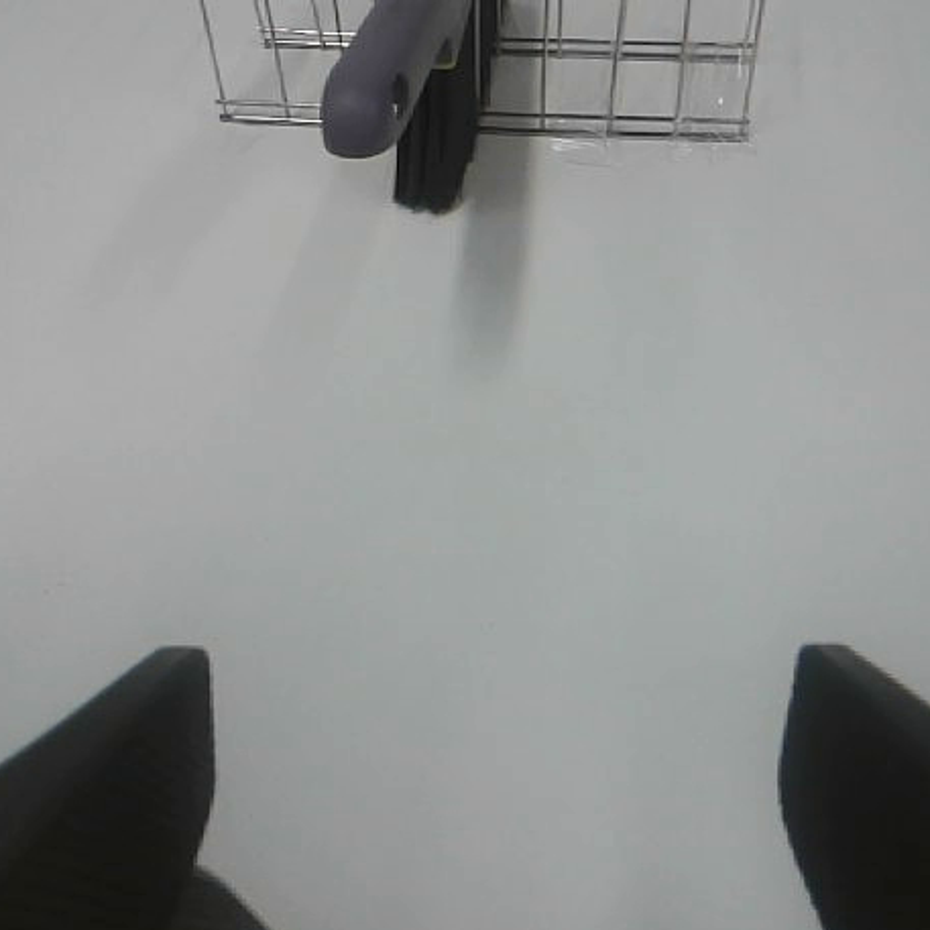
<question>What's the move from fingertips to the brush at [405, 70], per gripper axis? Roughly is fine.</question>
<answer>27 mm to the left, then 70 mm up, then 299 mm forward</answer>
